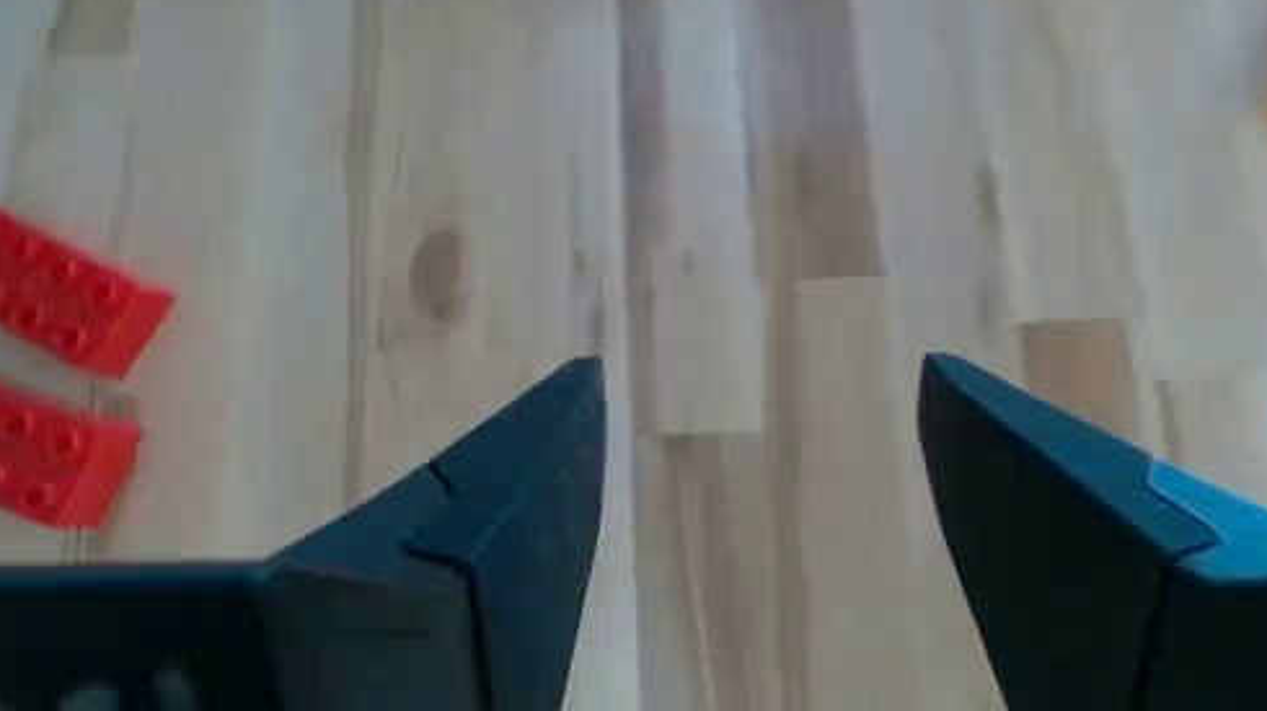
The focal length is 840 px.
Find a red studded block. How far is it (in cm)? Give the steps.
Location: (24, 280)
Opposite edges: (28, 336), (71, 248)
Apparent size = √((71 - 28)² + (336 - 248)²) = 98 px
Physical size ≈ 3.0 cm
Depth = focal length · physical size / apparent size = 840 · 3.0 / 98 = 25.7 cm
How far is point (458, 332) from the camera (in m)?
0.28
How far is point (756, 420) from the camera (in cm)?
27.4
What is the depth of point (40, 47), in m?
0.31
